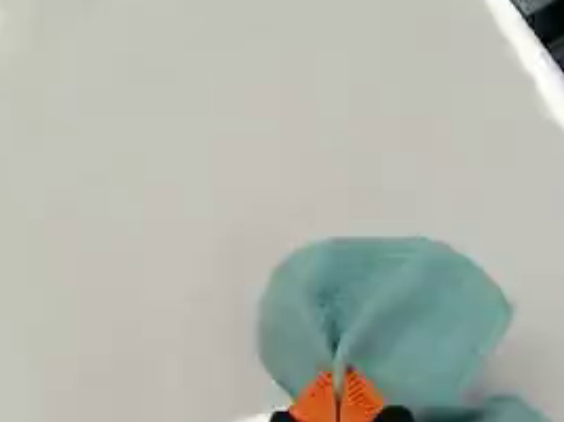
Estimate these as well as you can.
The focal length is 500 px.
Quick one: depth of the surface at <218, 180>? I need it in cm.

~43.3 centimetres

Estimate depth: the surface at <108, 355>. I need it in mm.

~384 millimetres

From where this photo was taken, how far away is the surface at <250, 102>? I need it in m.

~0.464 metres

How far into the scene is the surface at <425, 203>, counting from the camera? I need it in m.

~0.365 metres

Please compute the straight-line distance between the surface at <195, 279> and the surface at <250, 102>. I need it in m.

~0.166 metres

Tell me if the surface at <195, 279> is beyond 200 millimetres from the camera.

Yes

